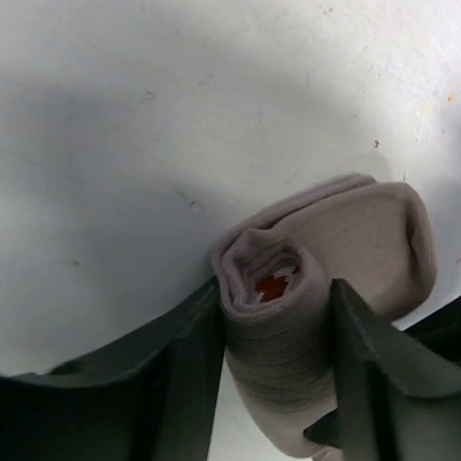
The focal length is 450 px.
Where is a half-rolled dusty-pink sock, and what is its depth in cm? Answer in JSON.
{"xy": [360, 230], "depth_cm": 16.9}
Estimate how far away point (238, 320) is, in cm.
12.7
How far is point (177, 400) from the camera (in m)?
0.089
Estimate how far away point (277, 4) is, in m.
0.127
